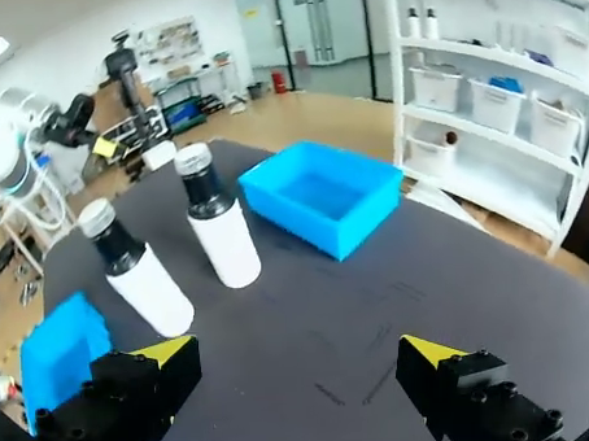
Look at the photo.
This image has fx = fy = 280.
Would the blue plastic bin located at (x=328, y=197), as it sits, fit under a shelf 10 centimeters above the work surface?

yes

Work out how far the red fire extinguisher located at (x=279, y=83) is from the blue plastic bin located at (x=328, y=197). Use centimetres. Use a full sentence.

The straight-line distance between the red fire extinguisher located at (x=279, y=83) and the blue plastic bin located at (x=328, y=197) is 418.7 centimeters.

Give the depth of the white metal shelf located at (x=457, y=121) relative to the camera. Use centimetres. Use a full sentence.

The camera depth at the white metal shelf located at (x=457, y=121) is 115.8 centimeters.

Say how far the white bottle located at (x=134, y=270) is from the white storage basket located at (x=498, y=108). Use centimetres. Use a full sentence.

The distance separating the white bottle located at (x=134, y=270) and the white storage basket located at (x=498, y=108) is roughly 144.9 centimeters.

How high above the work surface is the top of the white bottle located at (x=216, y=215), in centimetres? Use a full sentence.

Measured up from the work surface, the highest point of the white bottle located at (x=216, y=215) is at 19.5 centimeters.

